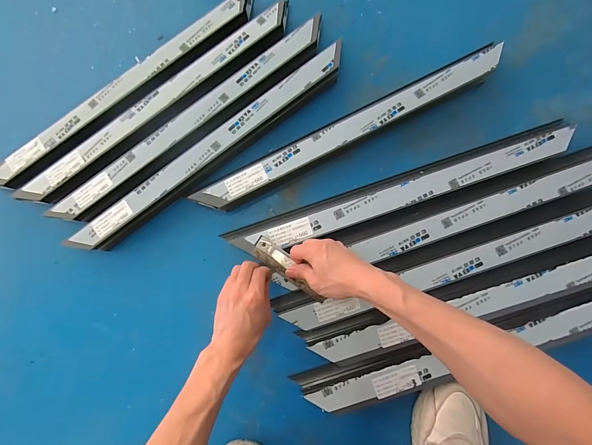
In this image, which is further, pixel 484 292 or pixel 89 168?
pixel 89 168

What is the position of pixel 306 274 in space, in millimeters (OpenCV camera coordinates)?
(15, 73, 453)

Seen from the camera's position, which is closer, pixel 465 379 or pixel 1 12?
pixel 465 379

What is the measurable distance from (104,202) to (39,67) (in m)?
0.35

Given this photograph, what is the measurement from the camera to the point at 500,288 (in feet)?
1.65

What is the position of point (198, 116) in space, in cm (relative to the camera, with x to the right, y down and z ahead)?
(-17.3, -18.8, 56.7)

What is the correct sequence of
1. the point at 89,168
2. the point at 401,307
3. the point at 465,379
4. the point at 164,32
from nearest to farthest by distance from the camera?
the point at 465,379
the point at 401,307
the point at 89,168
the point at 164,32

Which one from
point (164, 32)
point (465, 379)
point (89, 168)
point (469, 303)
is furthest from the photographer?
point (164, 32)

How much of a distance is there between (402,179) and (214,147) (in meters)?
0.33

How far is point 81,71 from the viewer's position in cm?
65.1

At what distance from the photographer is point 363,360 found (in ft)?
1.63

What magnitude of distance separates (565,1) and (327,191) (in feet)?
1.79

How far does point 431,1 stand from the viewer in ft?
2.05

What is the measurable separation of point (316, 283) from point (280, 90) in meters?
0.35

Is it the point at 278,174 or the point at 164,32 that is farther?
the point at 164,32

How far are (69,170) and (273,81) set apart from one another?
391 millimetres

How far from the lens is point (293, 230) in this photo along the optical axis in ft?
1.73

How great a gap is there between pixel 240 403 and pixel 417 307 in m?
0.36

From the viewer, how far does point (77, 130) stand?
577 mm

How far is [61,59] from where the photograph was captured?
655 millimetres

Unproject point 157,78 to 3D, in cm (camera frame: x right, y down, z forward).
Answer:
(-25.1, -26.2, 58.3)

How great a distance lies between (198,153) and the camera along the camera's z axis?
1.821ft

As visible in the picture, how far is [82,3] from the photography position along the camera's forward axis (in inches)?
26.50
